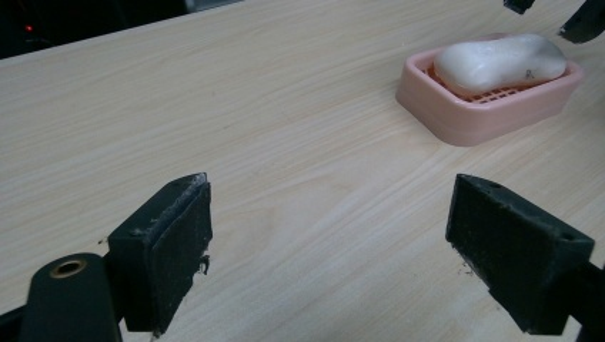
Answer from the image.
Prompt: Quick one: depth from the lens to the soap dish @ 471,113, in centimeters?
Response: Approximately 21.3cm.

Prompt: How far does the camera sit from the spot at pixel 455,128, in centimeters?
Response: Approximately 22.5cm.

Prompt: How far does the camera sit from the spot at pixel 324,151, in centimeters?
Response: Approximately 23.3cm.

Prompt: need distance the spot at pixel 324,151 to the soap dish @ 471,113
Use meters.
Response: Approximately 0.105m.

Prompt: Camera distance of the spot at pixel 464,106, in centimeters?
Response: Approximately 21.2cm.

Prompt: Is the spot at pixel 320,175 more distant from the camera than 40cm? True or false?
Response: False.

